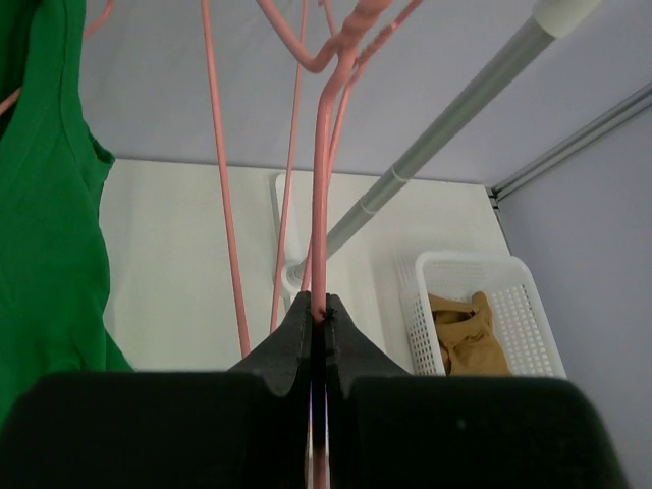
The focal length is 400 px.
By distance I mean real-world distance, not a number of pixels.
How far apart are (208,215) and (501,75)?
18.25 inches

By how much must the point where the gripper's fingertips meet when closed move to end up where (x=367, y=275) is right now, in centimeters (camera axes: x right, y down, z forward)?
(7.1, 2.8, 54.2)

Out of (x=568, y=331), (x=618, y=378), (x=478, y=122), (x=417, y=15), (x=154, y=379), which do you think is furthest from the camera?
(x=568, y=331)

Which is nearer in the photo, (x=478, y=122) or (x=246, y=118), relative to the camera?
(x=246, y=118)

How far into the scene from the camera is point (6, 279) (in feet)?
1.043

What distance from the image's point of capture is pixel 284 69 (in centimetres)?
49.2

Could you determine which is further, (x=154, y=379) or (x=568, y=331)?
(x=568, y=331)

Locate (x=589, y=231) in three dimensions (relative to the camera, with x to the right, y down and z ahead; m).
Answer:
(0.539, -0.034, 0.810)

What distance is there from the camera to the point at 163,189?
0.592 metres

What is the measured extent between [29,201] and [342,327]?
0.966ft

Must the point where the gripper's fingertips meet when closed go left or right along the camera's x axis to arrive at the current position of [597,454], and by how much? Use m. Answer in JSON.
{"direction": "right", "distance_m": 0.023}

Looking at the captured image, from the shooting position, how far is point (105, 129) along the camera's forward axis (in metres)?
0.525

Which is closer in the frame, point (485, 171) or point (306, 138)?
point (306, 138)

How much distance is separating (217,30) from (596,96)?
65.7 centimetres

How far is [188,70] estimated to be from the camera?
1.519 ft

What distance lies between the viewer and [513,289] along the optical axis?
72.9cm

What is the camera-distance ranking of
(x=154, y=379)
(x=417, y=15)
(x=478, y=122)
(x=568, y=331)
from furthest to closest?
(x=568, y=331)
(x=478, y=122)
(x=417, y=15)
(x=154, y=379)

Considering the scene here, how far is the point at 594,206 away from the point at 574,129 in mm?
160

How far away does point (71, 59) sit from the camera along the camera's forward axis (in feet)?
0.842

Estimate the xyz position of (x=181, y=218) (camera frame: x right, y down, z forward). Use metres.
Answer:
(-0.216, -0.044, 0.587)

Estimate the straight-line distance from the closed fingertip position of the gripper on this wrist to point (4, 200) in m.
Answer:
0.248

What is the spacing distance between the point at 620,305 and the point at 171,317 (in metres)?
0.810

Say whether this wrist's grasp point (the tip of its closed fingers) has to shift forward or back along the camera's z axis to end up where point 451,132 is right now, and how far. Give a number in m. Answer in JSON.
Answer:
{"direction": "forward", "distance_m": 0.156}

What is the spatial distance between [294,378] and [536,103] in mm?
762

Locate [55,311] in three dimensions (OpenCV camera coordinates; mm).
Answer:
(-292, 68, 422)

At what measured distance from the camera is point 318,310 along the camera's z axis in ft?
0.389

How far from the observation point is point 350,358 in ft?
0.276
